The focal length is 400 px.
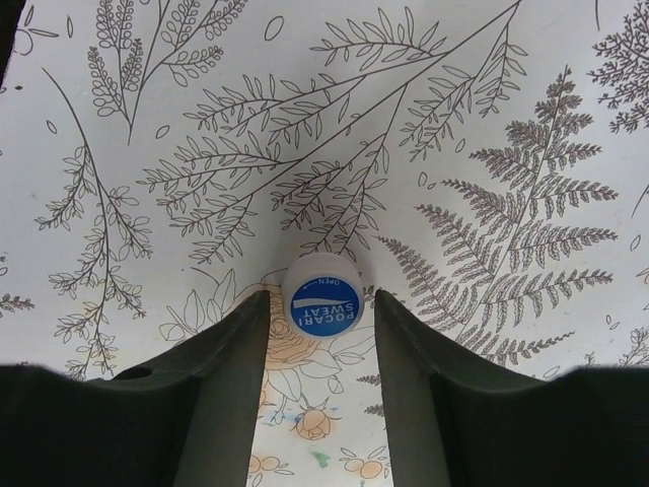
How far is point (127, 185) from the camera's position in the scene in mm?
132

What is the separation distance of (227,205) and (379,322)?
0.214 feet

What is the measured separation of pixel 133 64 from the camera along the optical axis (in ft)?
0.39

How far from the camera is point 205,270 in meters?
0.15

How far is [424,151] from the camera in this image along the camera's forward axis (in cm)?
13.6

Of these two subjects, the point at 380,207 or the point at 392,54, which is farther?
the point at 380,207

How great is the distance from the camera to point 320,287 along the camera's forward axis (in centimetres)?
13.6

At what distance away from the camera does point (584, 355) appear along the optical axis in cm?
18.1

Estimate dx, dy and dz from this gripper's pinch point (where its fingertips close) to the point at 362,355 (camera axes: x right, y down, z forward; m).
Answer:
(0.017, 0.027, 0.020)

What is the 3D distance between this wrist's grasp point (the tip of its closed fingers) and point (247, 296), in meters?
0.03

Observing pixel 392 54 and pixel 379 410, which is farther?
pixel 379 410

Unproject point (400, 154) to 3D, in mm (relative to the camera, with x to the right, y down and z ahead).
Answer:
(26, -32, 136)

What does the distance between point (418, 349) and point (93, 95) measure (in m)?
0.12

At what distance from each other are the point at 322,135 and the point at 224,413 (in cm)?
8.8

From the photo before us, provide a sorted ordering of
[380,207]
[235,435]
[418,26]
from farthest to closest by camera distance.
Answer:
1. [380,207]
2. [418,26]
3. [235,435]

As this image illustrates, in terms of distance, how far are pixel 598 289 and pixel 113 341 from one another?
7.90 inches

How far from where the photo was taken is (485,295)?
163 millimetres

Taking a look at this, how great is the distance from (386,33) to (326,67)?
21mm

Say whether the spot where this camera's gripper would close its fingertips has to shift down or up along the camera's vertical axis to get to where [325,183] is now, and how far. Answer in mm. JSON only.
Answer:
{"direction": "up", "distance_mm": 41}

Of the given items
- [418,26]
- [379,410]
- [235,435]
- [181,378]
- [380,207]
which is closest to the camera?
[181,378]

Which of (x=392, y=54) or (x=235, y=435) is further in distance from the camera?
(x=392, y=54)

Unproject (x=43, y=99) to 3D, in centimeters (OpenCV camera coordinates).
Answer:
(-8.6, -4.5, 12.0)

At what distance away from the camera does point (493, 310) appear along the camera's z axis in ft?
0.55

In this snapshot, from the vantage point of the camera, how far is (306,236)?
0.477 ft

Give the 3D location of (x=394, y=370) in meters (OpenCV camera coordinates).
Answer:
(0.018, 0.032, 0.105)

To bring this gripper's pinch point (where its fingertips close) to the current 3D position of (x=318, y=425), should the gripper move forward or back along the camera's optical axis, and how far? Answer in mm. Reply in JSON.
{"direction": "forward", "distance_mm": 35}

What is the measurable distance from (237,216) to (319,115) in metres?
0.04
